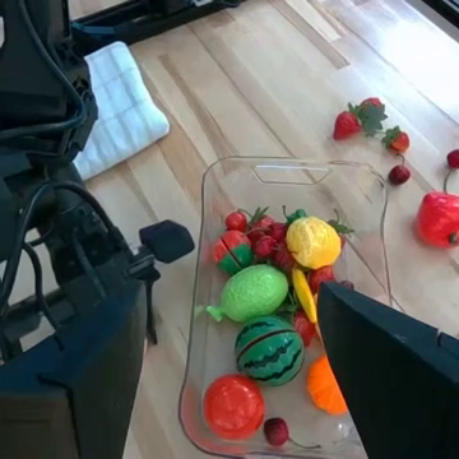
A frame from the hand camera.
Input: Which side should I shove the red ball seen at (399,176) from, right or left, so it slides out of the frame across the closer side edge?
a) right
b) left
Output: b) left
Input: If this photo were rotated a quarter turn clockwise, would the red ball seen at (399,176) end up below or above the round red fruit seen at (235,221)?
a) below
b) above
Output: a) below
